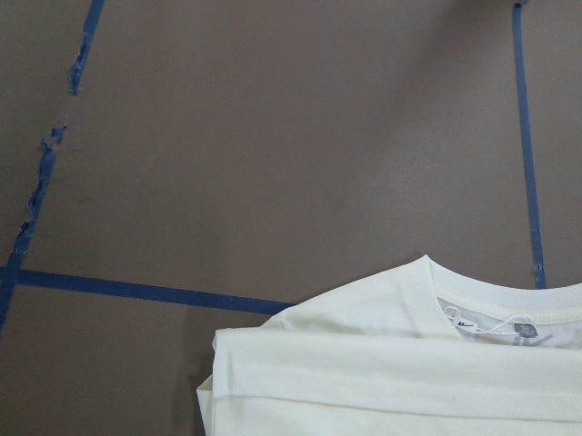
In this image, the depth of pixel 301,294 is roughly 313 mm.
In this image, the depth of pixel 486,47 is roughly 419 mm.
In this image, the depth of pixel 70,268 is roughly 291 mm.
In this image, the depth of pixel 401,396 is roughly 300 mm.
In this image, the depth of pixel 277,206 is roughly 330 mm.
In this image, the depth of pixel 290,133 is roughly 352 mm.
